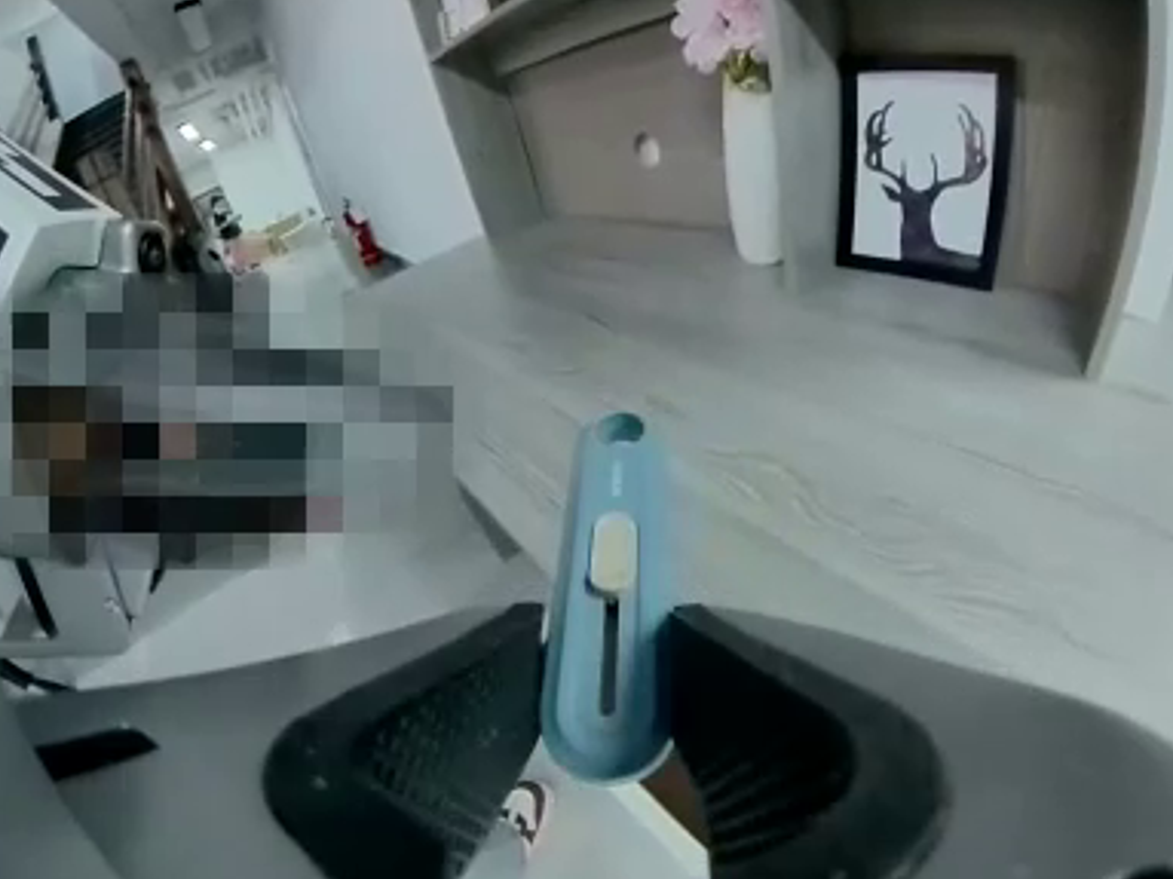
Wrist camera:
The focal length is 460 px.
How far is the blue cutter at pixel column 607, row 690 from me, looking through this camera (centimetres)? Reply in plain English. The camera is separated from the blue cutter at pixel column 607, row 690 by 9.8 centimetres.
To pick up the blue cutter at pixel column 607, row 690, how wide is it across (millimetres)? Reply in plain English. Measured across, the blue cutter at pixel column 607, row 690 comes to 29 millimetres.
